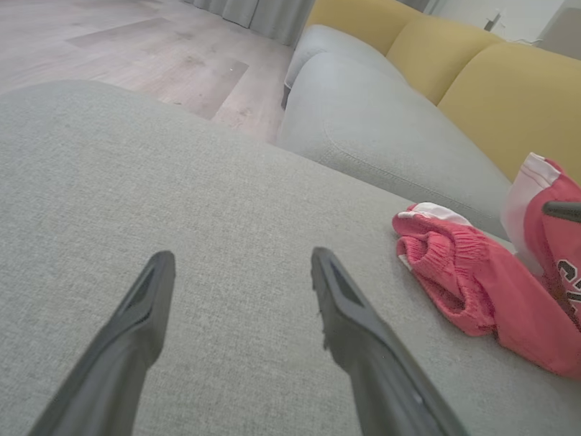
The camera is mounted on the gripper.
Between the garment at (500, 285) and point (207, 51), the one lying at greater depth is point (207, 51).
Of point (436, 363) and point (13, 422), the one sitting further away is point (436, 363).
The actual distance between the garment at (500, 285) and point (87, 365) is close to 29.0 cm.
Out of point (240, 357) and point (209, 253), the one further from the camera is point (209, 253).
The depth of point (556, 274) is 29.0 cm.
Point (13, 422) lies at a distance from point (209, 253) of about 14.1 cm.
